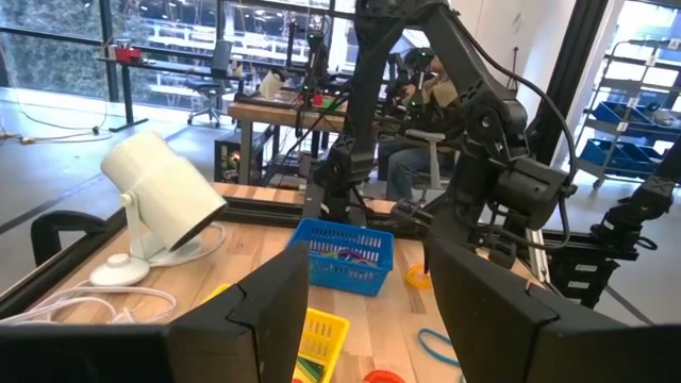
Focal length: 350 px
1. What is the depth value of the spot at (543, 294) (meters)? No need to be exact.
0.07 m
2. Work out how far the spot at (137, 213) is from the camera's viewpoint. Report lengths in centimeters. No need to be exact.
46 cm
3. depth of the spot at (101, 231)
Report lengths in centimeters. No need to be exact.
53 cm
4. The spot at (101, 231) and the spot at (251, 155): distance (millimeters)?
1561 mm
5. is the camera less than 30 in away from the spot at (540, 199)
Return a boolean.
true
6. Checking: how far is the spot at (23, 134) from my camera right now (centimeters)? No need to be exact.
333 cm
